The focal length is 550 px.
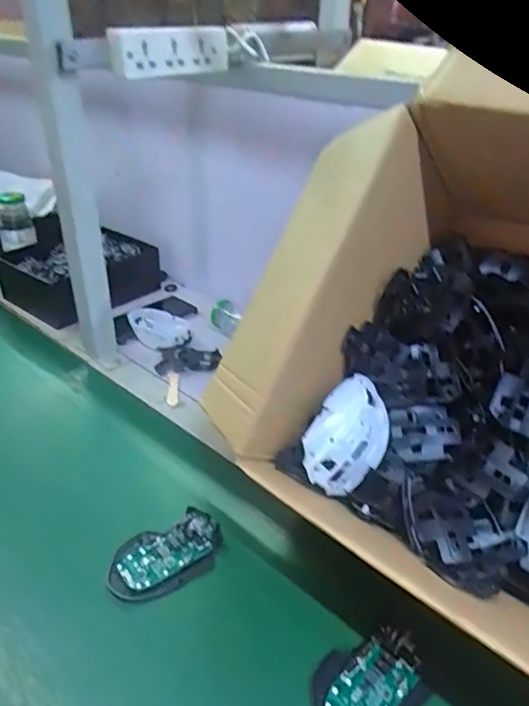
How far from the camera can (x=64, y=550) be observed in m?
0.705

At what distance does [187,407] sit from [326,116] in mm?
451

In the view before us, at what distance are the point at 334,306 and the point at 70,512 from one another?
45.5 centimetres

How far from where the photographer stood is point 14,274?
0.988m

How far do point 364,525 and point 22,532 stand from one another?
0.451 meters

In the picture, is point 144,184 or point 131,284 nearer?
point 144,184

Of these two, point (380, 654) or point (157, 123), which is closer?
point (380, 654)

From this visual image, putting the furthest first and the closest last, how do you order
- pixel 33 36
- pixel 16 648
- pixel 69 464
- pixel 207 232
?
pixel 207 232
pixel 69 464
pixel 33 36
pixel 16 648

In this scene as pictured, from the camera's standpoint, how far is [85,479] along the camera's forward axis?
28.96 inches

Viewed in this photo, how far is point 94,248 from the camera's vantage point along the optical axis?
779 mm

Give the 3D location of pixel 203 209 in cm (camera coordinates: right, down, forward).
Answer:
(-10.3, -24.3, 92.8)

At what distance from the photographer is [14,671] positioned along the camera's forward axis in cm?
45.5

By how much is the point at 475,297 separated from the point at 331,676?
382 mm

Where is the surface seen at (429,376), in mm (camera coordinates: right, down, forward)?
(166, 24, 552)

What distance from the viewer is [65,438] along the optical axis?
29.42 inches

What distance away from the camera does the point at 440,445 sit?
518 mm

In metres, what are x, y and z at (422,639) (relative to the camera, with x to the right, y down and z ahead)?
(0.167, 0.303, 0.580)

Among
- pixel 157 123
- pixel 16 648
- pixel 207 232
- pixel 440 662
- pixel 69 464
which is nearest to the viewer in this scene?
pixel 16 648

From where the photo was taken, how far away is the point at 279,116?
77.8 cm

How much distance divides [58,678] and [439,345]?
459 mm

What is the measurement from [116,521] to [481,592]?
474 millimetres

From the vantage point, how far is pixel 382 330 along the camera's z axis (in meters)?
0.593

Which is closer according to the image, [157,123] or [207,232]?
[157,123]
